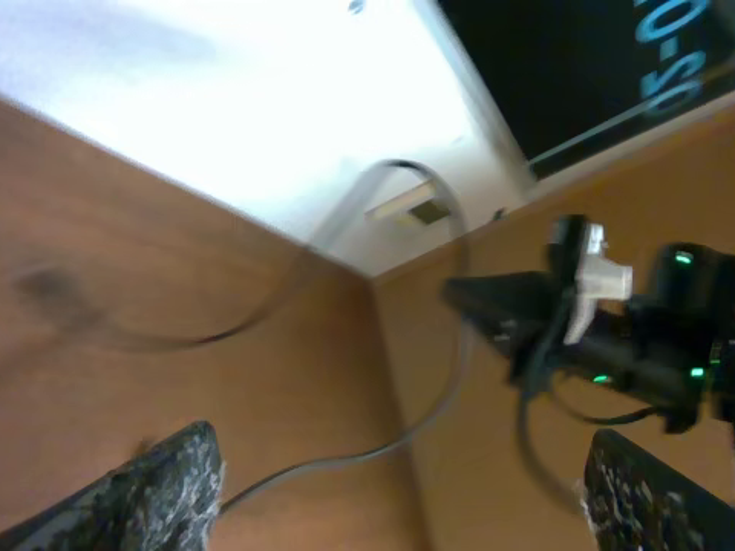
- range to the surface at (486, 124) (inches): 28.6
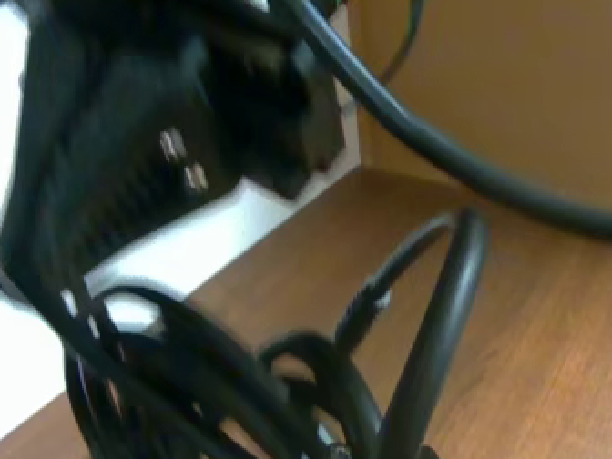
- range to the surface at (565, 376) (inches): 24.9
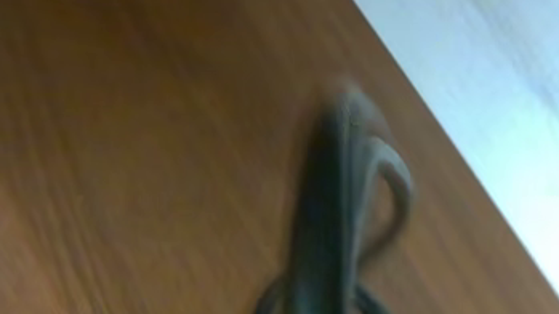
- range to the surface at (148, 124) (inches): 17.6
